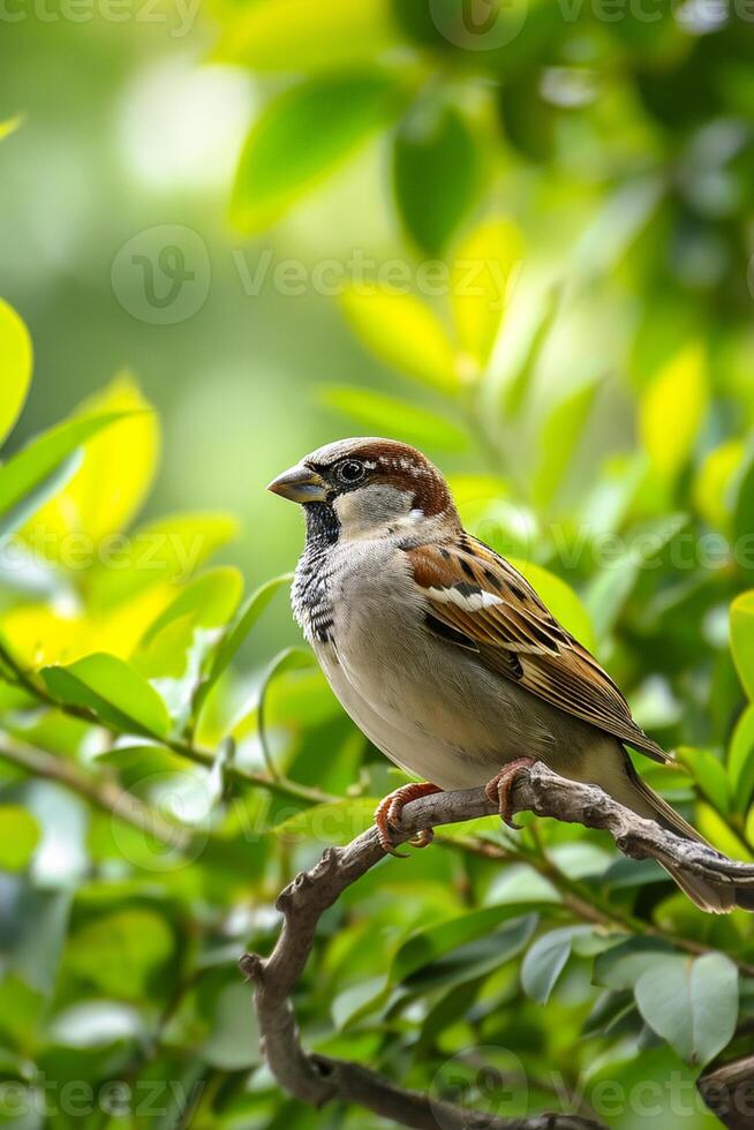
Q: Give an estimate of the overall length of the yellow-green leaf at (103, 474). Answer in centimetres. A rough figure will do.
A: Around 5 cm
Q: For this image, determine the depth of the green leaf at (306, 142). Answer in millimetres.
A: Around 515 mm
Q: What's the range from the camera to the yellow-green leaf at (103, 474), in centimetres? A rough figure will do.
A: Around 49 cm
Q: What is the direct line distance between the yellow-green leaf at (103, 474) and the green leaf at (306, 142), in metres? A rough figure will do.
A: Around 0.10 m
